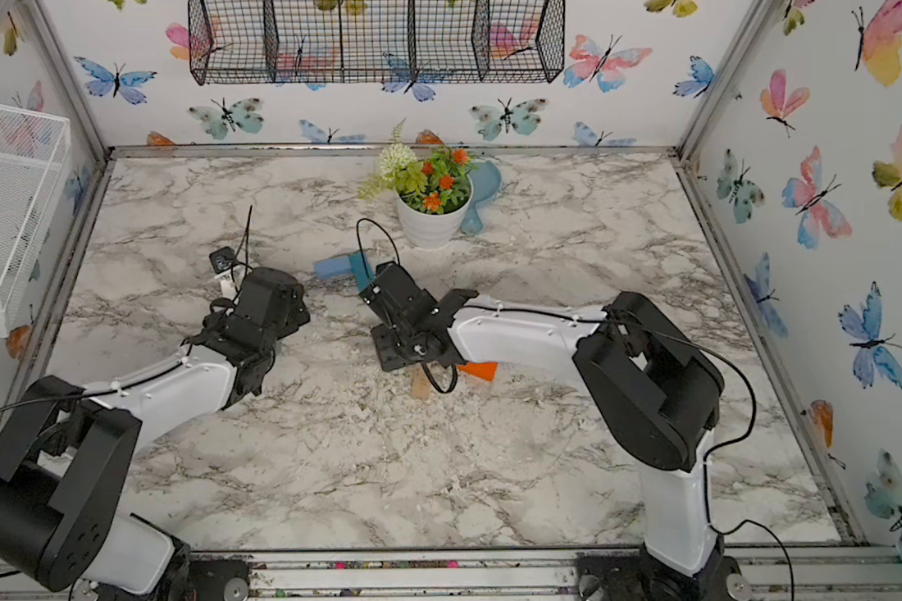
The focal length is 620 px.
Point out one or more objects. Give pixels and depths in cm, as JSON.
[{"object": "white pot with flowers", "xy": [435, 188], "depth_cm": 98.9}, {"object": "aluminium base rail", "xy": [321, 585], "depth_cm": 77.1}]
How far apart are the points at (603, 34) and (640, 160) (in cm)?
28.4
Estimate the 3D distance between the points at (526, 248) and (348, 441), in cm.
45.9
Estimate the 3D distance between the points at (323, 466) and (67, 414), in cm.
44.6
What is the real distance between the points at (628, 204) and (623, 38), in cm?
30.3
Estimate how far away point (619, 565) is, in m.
0.775
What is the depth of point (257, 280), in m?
0.718
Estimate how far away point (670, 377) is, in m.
0.534
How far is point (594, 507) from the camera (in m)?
0.822
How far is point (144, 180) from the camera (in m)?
1.194
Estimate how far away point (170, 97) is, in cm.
119.0
